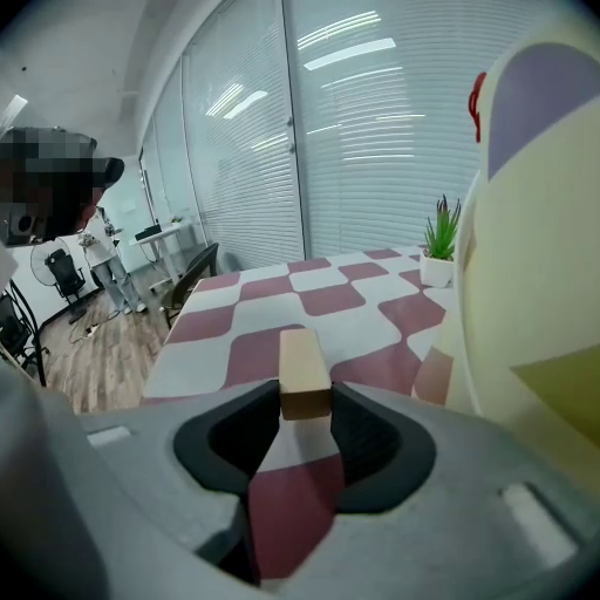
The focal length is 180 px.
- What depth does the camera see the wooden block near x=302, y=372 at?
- That's 11.6 centimeters.
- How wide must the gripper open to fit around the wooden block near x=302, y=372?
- I'd say 3.3 centimeters.
